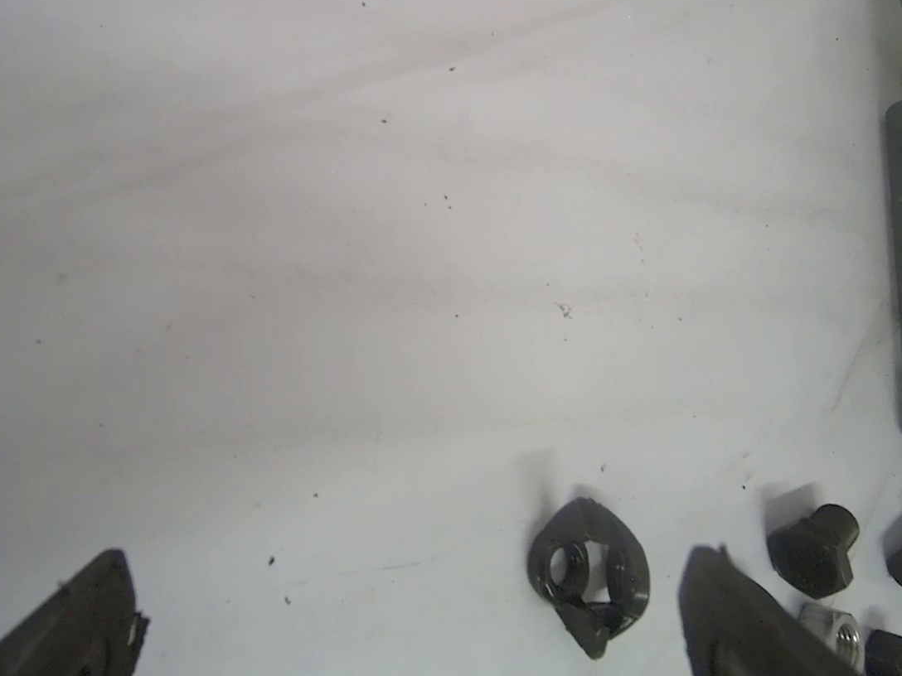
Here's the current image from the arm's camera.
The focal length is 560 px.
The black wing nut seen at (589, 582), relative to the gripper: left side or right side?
right
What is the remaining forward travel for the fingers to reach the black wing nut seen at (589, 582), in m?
0.054
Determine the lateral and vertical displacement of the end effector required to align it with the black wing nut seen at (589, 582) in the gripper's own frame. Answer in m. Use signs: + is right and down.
(0.057, 0.077)
